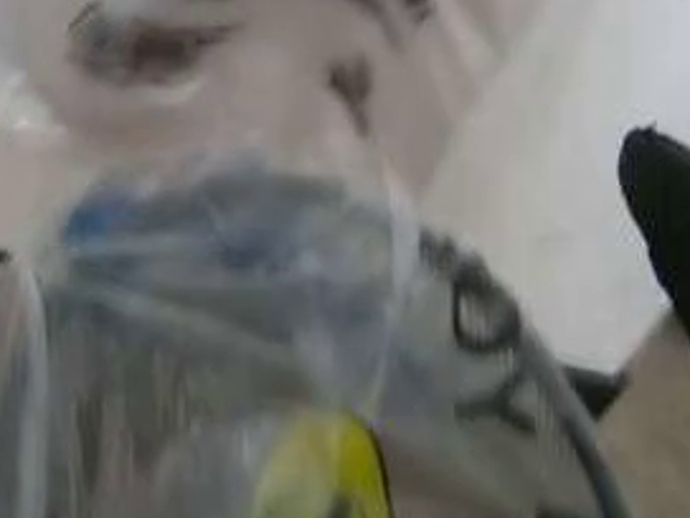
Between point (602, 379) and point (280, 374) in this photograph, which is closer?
point (280, 374)

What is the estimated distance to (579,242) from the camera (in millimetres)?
716

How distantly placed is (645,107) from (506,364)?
14.61 inches

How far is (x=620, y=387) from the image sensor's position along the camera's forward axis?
86.5 cm

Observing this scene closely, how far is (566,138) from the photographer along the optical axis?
63.7cm

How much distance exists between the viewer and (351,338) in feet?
1.016

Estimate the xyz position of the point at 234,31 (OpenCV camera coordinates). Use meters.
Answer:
(-0.063, -0.097, 0.458)

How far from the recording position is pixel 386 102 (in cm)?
48.9

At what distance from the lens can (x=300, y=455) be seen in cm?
29.7

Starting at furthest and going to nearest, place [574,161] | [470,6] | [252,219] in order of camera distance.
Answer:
1. [574,161]
2. [470,6]
3. [252,219]

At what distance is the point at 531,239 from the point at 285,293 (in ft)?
1.423

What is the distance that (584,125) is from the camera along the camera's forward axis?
63.5cm

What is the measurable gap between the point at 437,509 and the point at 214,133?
0.244 meters

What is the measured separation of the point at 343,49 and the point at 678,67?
0.889ft

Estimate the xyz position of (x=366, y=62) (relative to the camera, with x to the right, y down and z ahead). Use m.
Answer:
(0.012, -0.089, 0.496)

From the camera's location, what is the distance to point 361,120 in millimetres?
507

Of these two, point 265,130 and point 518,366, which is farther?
point 265,130
